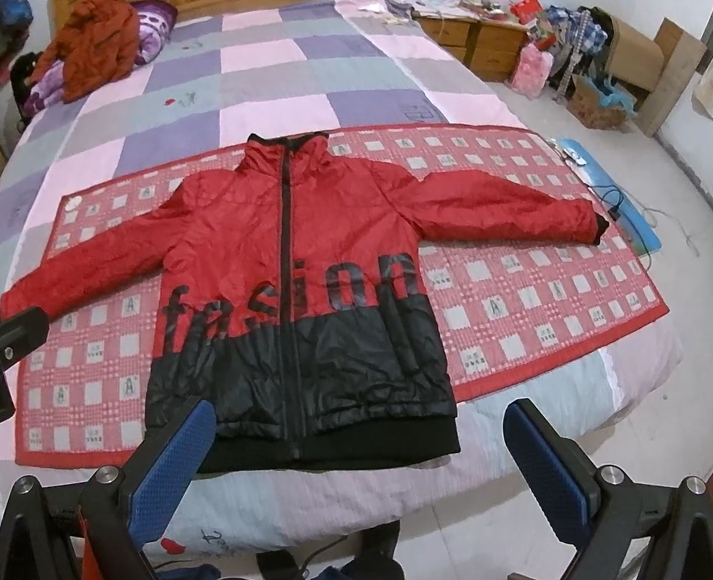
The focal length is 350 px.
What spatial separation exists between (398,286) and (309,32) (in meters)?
1.339

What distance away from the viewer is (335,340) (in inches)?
19.14

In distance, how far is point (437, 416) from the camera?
43.6cm

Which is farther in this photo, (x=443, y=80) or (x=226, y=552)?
(x=443, y=80)

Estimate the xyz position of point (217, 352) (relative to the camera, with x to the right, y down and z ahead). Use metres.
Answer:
(-0.201, 0.090, 0.466)

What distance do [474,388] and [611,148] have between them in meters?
2.459

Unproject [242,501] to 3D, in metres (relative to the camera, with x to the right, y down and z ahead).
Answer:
(-0.157, 0.286, 0.386)

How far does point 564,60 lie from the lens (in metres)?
1.835

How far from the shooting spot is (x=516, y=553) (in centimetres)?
68.9

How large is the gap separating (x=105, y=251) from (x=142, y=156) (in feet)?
1.218

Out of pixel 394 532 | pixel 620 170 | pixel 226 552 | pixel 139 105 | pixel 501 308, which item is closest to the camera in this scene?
pixel 226 552

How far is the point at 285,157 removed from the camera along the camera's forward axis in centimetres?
66.8

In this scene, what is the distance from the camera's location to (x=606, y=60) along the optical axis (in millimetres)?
1748

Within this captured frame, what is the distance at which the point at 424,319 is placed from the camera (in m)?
0.505

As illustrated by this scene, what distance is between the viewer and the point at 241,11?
1.357 m

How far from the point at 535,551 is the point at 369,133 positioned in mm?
1253

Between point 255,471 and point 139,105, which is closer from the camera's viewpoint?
point 255,471

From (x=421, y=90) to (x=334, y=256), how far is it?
73.7cm

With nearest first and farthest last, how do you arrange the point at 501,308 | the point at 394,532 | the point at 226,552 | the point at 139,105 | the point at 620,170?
1. the point at 226,552
2. the point at 501,308
3. the point at 394,532
4. the point at 139,105
5. the point at 620,170

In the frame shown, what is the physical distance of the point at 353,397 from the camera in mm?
440

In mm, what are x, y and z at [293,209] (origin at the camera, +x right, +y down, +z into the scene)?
(-119, -151, 629)

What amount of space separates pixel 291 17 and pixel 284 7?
0.188 meters

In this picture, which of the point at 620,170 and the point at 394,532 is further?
the point at 620,170
